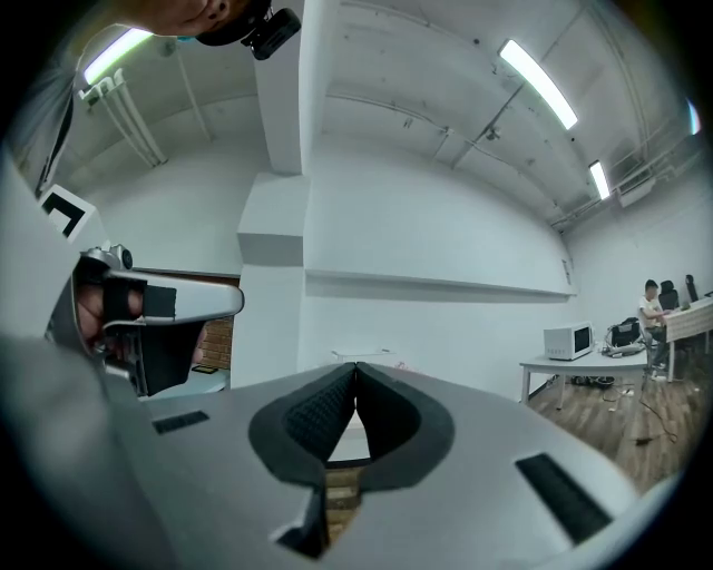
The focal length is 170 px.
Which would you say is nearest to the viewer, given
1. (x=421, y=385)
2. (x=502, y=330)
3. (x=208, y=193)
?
(x=421, y=385)

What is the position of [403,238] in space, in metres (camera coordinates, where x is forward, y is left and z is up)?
(1.254, -0.370, 0.345)

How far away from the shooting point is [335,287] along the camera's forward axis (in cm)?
121.3

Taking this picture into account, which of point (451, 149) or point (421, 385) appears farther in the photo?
point (451, 149)

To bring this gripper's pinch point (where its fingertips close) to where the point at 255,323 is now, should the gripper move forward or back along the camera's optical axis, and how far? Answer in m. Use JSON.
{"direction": "forward", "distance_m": 0.767}

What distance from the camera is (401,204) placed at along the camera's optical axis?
1354 millimetres

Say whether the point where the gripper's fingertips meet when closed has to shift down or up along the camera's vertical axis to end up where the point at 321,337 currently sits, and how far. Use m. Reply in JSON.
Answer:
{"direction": "down", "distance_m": 0.320}

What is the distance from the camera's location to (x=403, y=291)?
1.312m

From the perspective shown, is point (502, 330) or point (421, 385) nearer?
point (421, 385)

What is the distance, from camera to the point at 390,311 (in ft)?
4.087

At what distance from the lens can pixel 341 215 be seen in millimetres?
1199

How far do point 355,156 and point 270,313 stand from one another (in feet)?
5.247

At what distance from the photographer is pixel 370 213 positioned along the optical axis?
1.256 meters

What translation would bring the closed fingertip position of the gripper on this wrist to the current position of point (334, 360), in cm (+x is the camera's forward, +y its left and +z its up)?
(80.9, 11.6, -39.2)

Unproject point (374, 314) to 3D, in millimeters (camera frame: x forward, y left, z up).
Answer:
(1216, -138, -231)

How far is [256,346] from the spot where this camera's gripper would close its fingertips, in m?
0.970

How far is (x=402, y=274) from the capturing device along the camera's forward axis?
1.168 m

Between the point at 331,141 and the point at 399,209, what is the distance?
1.062m

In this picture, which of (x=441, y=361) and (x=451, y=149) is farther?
(x=451, y=149)

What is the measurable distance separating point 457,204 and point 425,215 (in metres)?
0.547

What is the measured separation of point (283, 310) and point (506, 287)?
2.115 m

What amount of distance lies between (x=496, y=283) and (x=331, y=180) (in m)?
1.797

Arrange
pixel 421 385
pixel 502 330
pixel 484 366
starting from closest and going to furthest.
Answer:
pixel 421 385 → pixel 484 366 → pixel 502 330

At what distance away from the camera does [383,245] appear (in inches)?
47.21

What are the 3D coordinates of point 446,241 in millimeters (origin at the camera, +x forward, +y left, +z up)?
(1349, -789, 370)

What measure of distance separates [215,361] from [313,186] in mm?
1509

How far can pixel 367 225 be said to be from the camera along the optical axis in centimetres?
121.8
